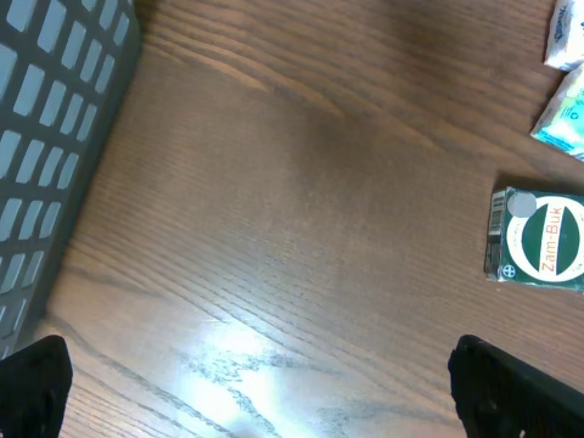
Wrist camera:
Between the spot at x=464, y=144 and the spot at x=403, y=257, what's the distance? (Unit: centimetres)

9.5 cm.

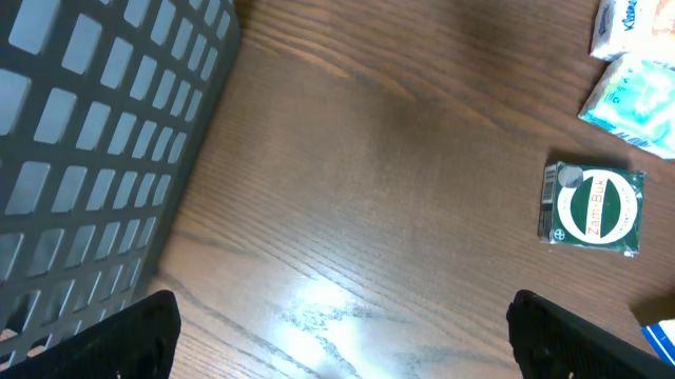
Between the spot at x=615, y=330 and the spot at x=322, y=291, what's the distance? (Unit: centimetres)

23.9 cm.

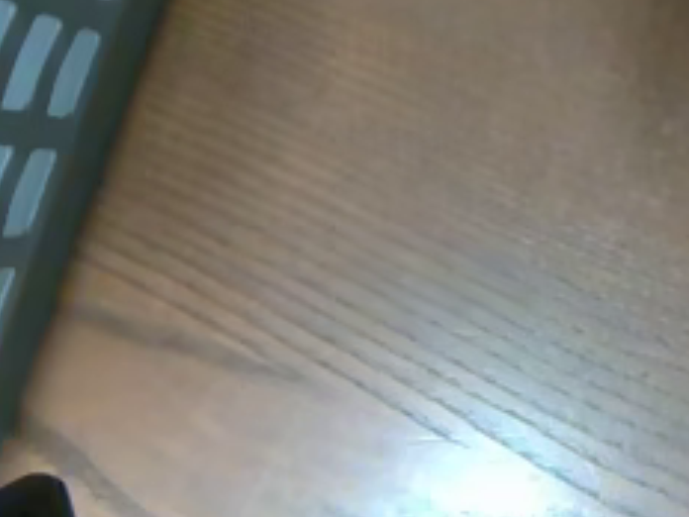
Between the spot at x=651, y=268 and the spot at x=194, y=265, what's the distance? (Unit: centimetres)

15.0 cm.

